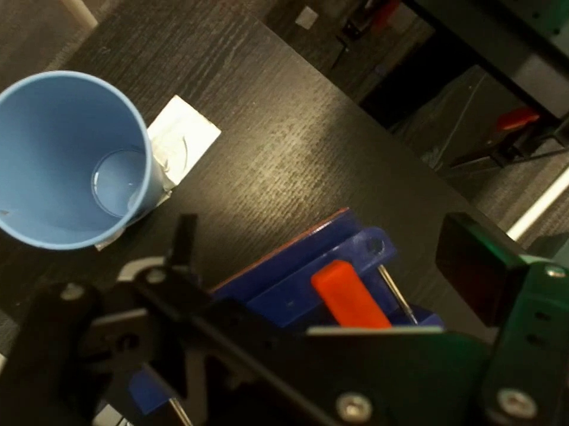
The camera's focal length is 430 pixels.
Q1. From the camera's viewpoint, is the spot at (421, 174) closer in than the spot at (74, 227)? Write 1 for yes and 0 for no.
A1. 0

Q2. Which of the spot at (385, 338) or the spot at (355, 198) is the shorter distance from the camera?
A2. The spot at (385, 338).

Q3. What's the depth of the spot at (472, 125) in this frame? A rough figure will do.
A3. 972 mm.

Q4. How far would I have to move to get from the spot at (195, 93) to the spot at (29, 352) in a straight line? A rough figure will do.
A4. 308 mm.

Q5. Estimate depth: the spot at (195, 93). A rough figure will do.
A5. 362 mm.

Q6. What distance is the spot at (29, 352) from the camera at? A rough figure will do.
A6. 84 mm.

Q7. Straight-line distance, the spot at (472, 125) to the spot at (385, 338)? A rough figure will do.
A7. 981 mm.

